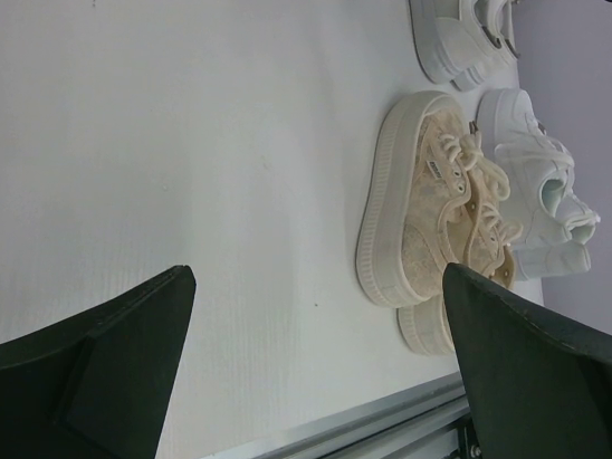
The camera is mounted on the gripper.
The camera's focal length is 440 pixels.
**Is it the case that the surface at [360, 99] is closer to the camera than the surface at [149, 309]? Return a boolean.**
False

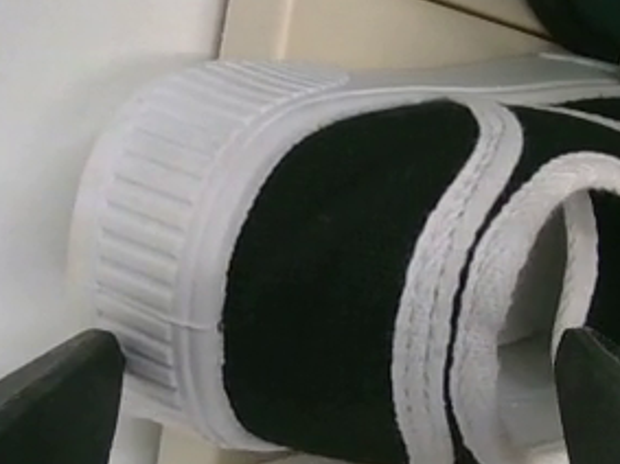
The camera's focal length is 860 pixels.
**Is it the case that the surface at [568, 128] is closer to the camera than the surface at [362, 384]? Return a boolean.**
False

